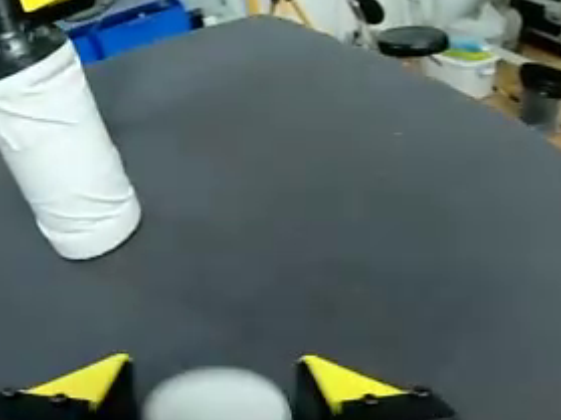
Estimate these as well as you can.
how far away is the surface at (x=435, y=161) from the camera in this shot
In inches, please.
10.6 inches
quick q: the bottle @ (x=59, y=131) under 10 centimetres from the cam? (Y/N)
N
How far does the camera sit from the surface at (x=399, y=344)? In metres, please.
0.166 metres
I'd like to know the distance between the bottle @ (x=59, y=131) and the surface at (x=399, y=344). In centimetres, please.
18.9 centimetres
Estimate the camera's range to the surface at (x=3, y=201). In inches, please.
12.8 inches
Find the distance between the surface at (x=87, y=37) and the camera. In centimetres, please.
153.7 centimetres
